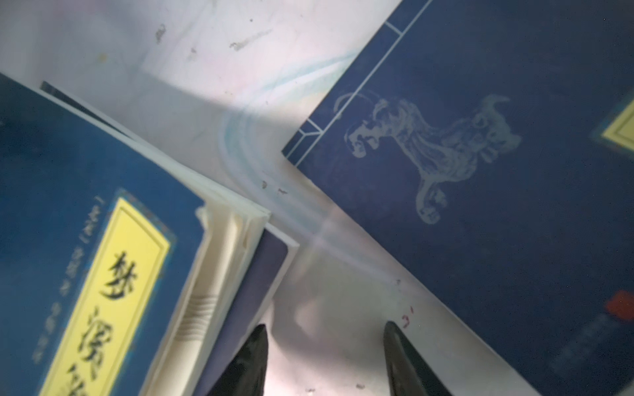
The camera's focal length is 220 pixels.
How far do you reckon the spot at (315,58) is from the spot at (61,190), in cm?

11.4

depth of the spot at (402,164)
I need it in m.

0.093

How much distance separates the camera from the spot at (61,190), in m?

0.081

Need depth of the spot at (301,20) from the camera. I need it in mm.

109

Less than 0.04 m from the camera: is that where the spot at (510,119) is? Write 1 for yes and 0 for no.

0

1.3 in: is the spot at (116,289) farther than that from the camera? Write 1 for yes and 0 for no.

1

